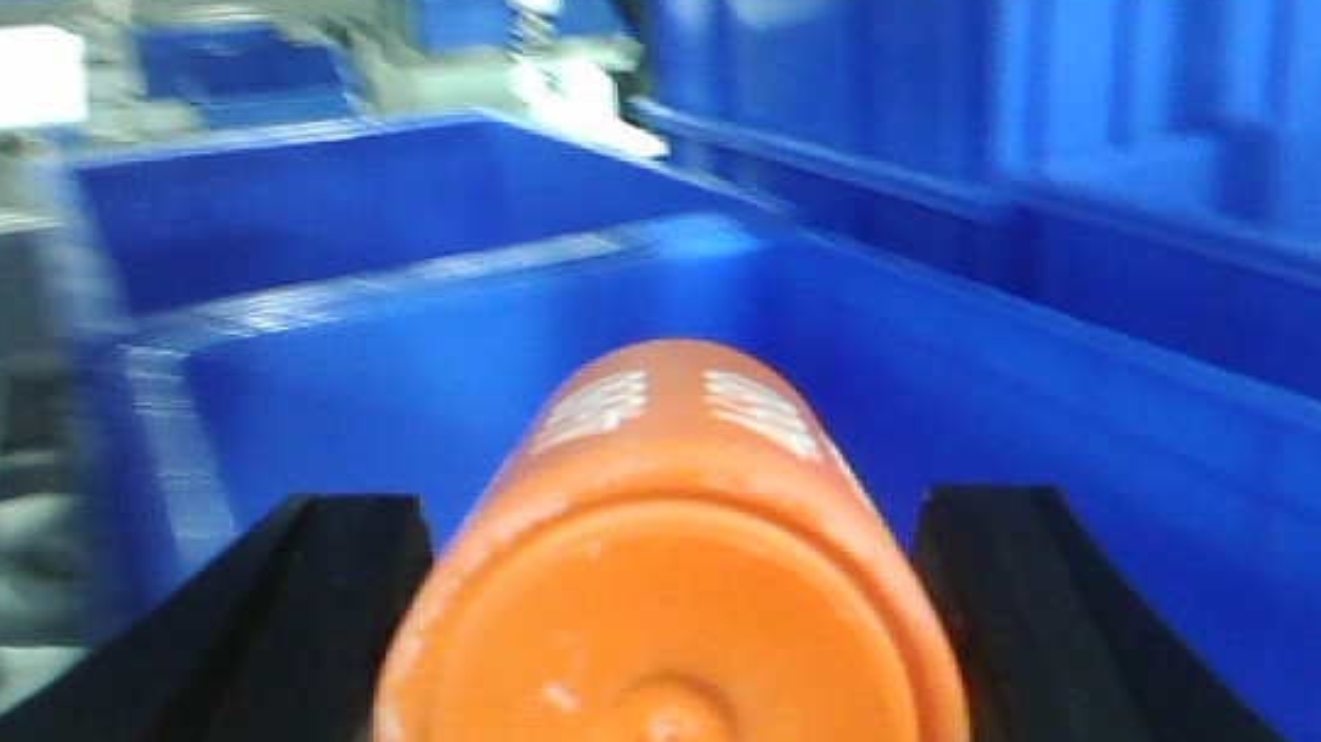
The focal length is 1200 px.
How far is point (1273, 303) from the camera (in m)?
0.54
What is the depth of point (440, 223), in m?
0.98
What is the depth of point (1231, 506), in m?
0.40
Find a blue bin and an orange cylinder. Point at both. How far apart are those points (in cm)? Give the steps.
Blue bin: pixel (1290, 533), depth ≈ 38.6 cm
Orange cylinder: pixel (670, 655), depth ≈ 9.2 cm
Offset across the image ≈ 21.1 cm
Depth offset = 38.6 − 9.2 = 29.4 cm
Distance = √(offset across the image² + depth offset²) = √(21.1² + 29.4²) = 36.2 cm
